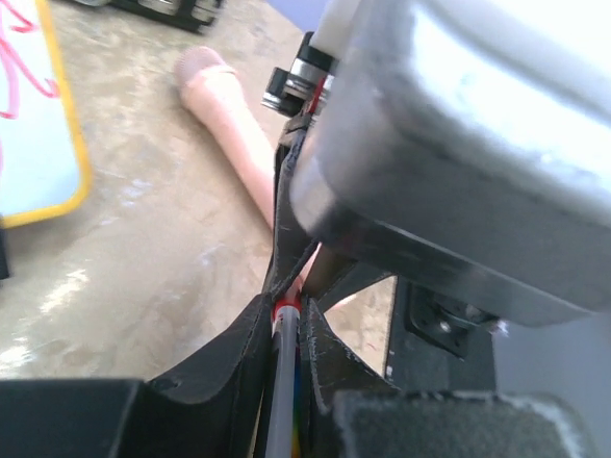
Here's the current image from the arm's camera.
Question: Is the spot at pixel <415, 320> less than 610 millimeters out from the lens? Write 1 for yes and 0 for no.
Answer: 1

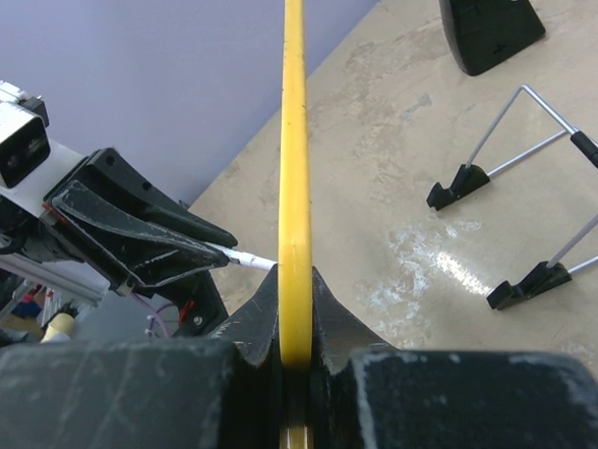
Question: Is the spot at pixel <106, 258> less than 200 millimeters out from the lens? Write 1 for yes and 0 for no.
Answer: 0

